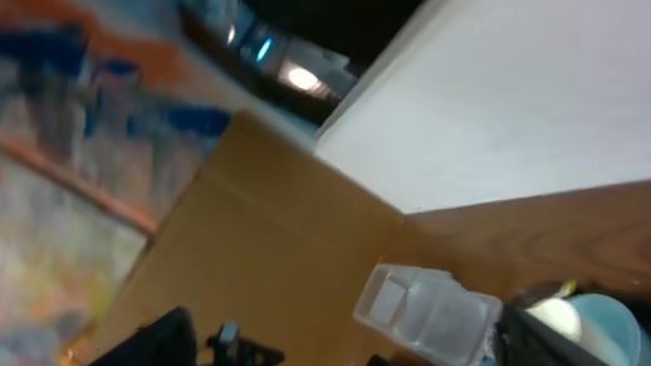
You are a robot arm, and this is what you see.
What's the z-distance of the point at (396, 152) from the camera?
a. 928 millimetres
b. 1857 millimetres
Answer: a
For this image, determine the depth of the point at (316, 97).
a. 1654 millimetres
b. 1021 millimetres
c. 630 millimetres
d. 2680 millimetres
Answer: b
Does the point at (328, 47) or the point at (615, 310) sit farther from the camera?
a. the point at (328, 47)
b. the point at (615, 310)
Answer: a
Check: the point at (60, 107) nearer than 2000 millimetres to camera?
a. Yes
b. No
Answer: a
Distance of the point at (39, 116) from the lens?
a. 689 millimetres
b. 1100 millimetres
Answer: b
How far away does the point at (167, 224) sit from the point where this was shot?
a. 754 millimetres
b. 1147 millimetres
c. 1744 millimetres
Answer: b
